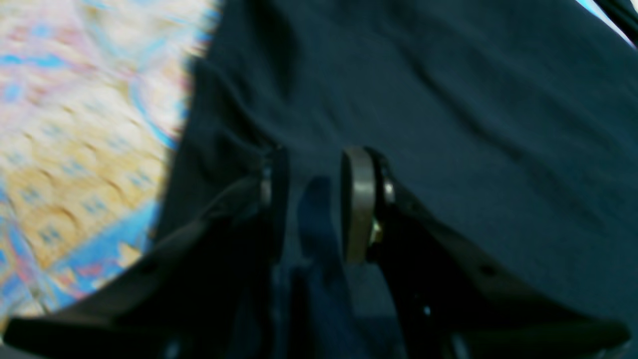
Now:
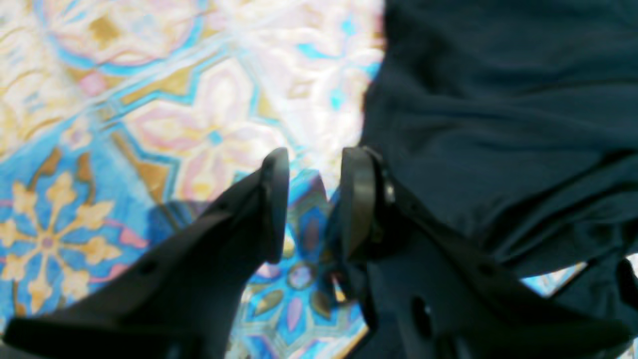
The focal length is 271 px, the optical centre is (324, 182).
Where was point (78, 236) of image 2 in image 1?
hidden
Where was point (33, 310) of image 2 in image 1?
hidden
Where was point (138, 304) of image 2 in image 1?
on the gripper
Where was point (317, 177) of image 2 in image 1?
hidden
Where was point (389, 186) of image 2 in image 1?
on the gripper
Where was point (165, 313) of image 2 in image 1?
on the gripper
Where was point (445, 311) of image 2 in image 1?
on the gripper
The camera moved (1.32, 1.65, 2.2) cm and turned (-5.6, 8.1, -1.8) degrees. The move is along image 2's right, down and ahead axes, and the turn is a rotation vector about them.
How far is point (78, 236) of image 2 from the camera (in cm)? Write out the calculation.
In image 1: hidden, so can't triangulate
Estimated depth ≈ 12.8 cm
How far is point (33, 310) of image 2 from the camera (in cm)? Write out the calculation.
In image 1: hidden, so can't triangulate
Estimated depth ≈ 12.1 cm
